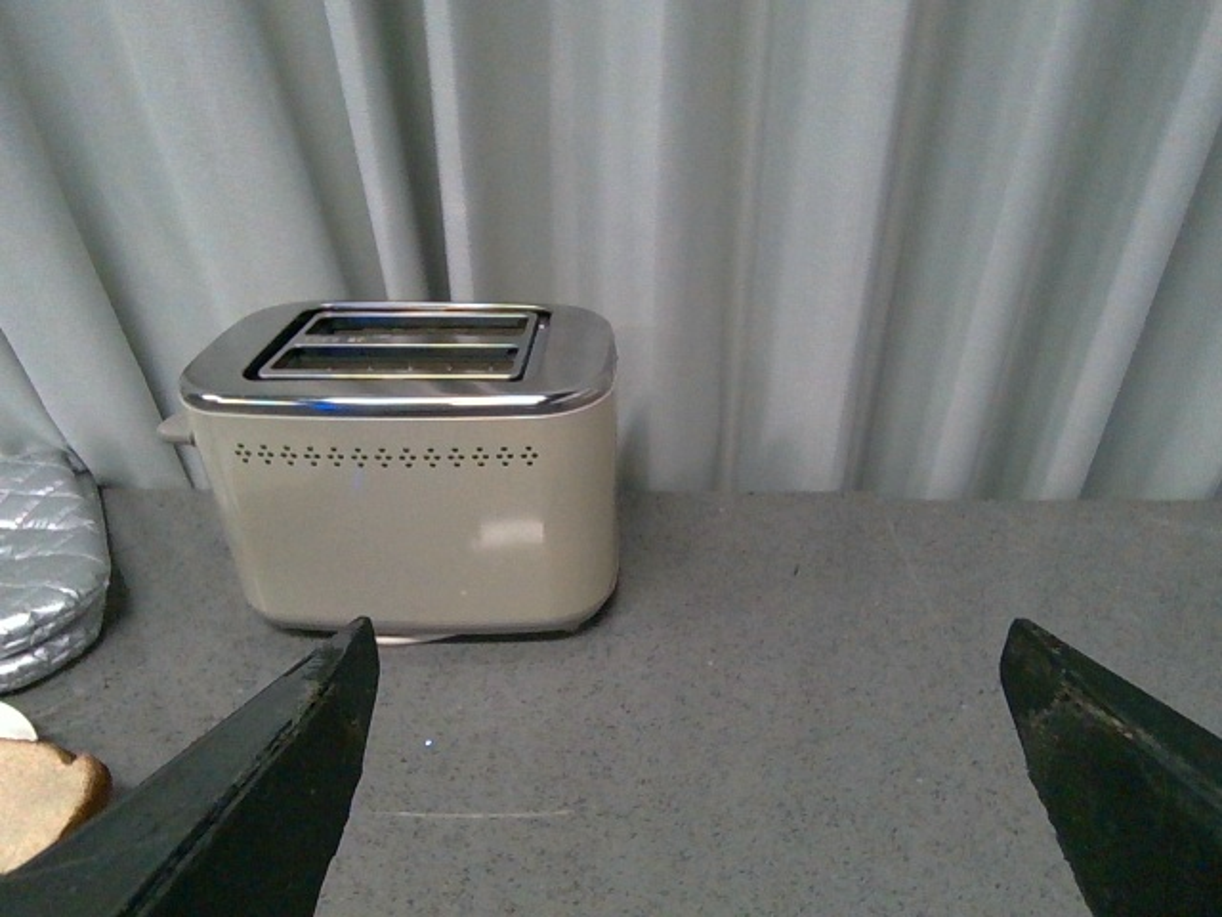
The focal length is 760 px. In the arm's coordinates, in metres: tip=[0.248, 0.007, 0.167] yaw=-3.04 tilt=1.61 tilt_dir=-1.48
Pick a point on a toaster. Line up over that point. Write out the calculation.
Toaster: pixel (411, 469)
Spot straight below the gripper: below the image
Offset right in the image ≈ -0.123 m
Offset up in the image ≈ 0.296 m
Image right, in the arm's axes = (cos(yaw), sin(yaw)) = (cos(-3.04), sin(-3.04)) = (-0.995, -0.101)
Image up, in the arm's axes = (-sin(yaw), cos(yaw)) = (0.101, -0.995)
Move = offset right × image right + offset up × image up = -0.123 × (-0.995, -0.101) + 0.296 × (0.101, -0.995) = (0.152, -0.282) m
New position = tip + move = (0.248, 0.007) + (0.152, -0.282) = (0.400, -0.275) m
Distance to move = √(0.152² + (-0.282)²) = 0.320 m
Lined up before moving (within 0.02 m)? 0.320 ≥ 0.02, so no
